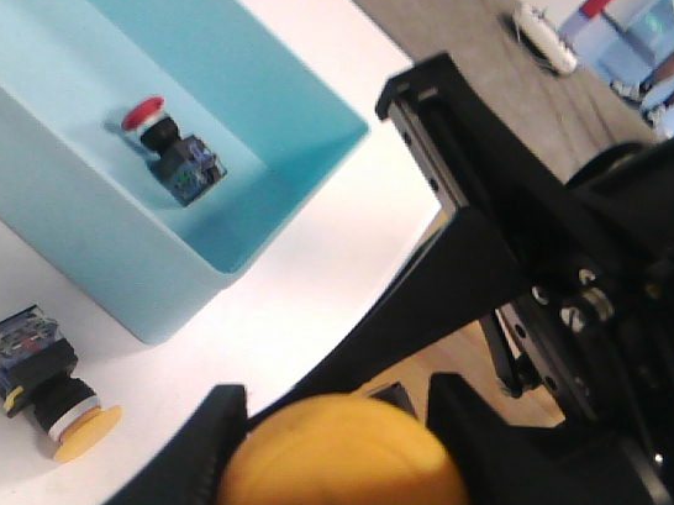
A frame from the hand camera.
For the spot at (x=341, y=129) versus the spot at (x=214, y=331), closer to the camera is the spot at (x=214, y=331).
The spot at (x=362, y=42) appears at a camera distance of 0.881 m.
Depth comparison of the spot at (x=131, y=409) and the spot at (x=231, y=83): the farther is the spot at (x=231, y=83).
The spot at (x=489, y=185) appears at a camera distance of 0.175 m.
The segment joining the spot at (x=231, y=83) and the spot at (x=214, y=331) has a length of 0.234 m.
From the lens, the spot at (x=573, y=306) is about 0.158 m away.
